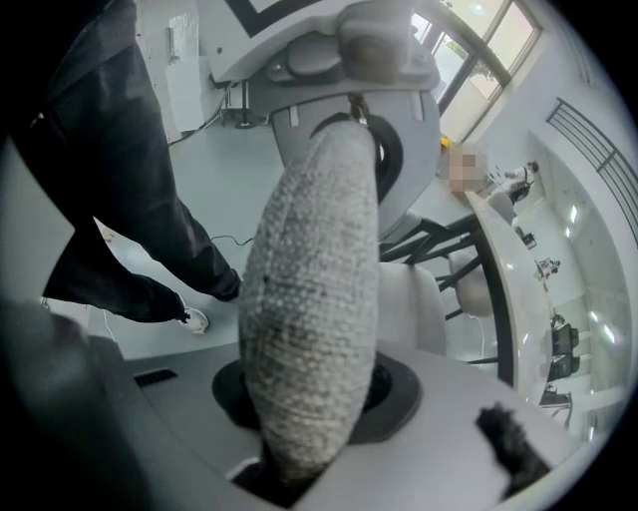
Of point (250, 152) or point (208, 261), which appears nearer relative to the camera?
point (208, 261)

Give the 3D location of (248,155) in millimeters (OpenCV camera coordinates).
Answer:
(-800, -1089, 1320)

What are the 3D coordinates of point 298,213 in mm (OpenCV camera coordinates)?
(-10, -17, 56)

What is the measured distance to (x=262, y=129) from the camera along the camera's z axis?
5.264 ft

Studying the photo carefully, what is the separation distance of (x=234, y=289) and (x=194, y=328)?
12.65 inches

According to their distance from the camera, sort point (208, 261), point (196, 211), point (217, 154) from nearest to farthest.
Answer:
point (208, 261), point (196, 211), point (217, 154)

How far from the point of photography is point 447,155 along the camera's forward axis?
6.883 ft

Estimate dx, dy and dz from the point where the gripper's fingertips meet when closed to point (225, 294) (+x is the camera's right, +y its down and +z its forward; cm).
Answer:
(-42.7, 11.7, 47.8)

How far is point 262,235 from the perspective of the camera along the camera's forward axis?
0.06 metres

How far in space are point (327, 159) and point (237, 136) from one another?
2.31 meters

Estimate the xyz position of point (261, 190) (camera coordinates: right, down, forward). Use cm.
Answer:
(-52.7, -57.0, 116.1)

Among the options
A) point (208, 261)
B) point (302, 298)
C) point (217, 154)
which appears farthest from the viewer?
point (217, 154)

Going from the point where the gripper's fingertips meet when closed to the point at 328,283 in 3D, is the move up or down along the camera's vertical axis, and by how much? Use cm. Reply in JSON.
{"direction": "up", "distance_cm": 4.3}

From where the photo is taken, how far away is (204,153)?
1216 mm

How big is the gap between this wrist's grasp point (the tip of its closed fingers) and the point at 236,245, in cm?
101.5

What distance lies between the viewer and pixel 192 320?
0.57 meters

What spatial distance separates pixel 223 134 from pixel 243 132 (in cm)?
27.2

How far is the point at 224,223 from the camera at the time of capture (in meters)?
0.96

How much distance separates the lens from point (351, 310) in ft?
0.17

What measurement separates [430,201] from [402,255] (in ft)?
5.92

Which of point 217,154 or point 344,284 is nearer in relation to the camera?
point 344,284

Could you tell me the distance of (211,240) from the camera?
2.917 feet

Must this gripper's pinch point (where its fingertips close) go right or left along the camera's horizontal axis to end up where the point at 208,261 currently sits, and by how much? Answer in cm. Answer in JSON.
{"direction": "left", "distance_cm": 37.6}

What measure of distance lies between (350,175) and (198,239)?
486 millimetres

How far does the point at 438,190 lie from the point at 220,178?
3.02m

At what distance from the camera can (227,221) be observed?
0.97 metres

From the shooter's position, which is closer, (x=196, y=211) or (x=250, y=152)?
(x=196, y=211)
